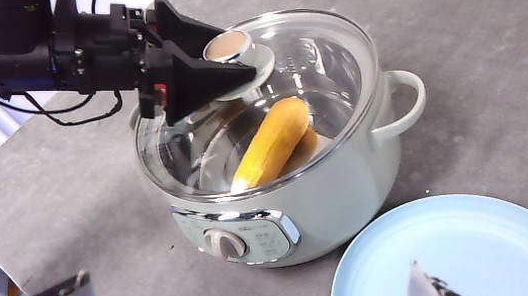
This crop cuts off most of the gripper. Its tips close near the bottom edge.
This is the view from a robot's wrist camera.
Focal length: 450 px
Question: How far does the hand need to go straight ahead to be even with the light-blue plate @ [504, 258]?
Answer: around 22.5 cm

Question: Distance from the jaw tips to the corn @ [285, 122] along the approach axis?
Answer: around 33.7 cm

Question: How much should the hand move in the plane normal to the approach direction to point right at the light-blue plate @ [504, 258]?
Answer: right by 21.0 cm; down by 11.5 cm

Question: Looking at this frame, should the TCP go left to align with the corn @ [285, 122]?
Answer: no

